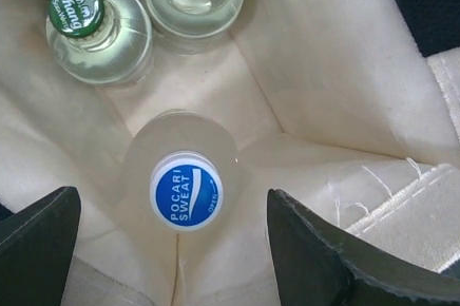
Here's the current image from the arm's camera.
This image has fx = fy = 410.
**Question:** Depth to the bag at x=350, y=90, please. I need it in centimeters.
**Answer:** Estimated at 19.1 cm.

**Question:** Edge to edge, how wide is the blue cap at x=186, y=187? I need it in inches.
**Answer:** Around 1.1 in, I'd say.

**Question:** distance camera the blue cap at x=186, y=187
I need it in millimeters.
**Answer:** About 162 mm from the camera.

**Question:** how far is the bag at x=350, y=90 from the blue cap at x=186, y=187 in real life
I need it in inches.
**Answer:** It comes to 3.6 in.

